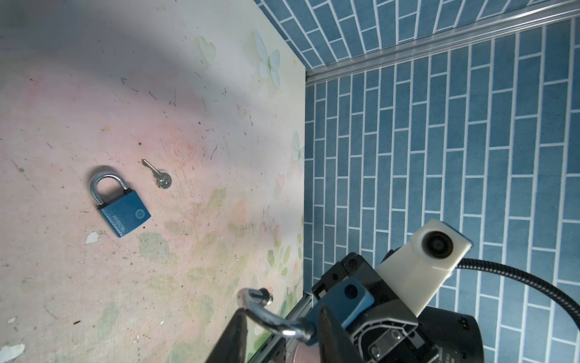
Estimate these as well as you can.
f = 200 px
Query: How far must the fingertips go to be at the small silver key (centimetres)? Round it.
Result: Estimated at 24 centimetres.
Query: Give me the side offset to the padlock, measured from the fingertips. [centimetres] Round it.
Result: Best guess: 17 centimetres left.
Query: how much further does the gripper need to advance to be level with the padlock
[centimetres] Round it.
Result: About 13 centimetres, forward only.
